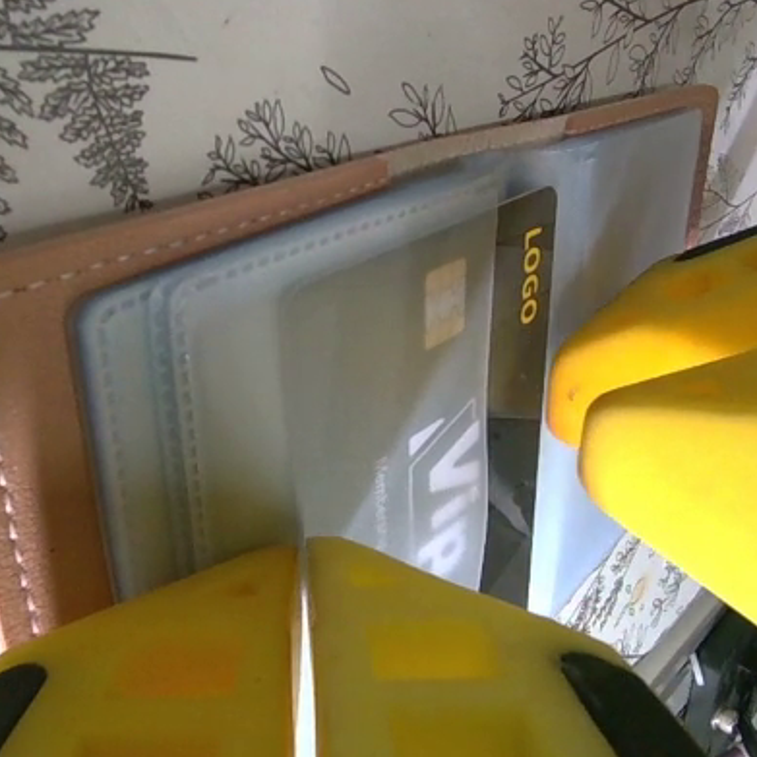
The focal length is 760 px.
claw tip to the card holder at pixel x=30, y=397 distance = 0.043 meters
